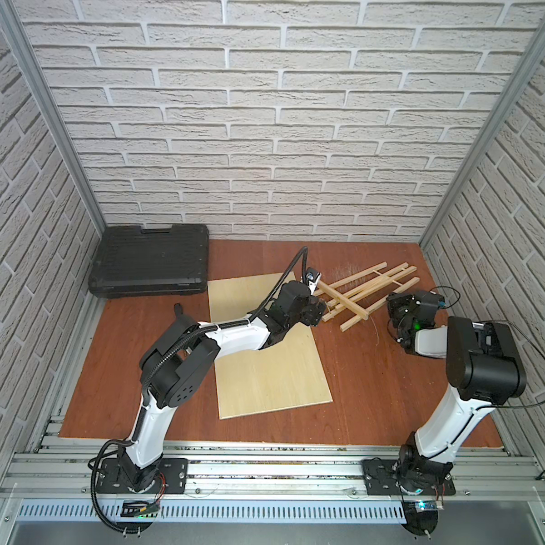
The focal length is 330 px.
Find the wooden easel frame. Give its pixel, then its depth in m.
(362, 293), 1.048 m
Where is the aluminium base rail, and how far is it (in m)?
(228, 468), 0.776 m
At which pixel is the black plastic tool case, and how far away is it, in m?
(132, 262), 1.073 m
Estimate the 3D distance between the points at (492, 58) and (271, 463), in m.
1.11
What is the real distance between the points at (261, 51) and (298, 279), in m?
0.66
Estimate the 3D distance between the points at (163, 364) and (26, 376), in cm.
55.8
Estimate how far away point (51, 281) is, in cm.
90.9
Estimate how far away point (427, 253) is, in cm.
126.0
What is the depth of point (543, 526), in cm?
71.0
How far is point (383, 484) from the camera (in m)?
0.74
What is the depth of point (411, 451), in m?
0.68
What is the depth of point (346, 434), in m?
0.82
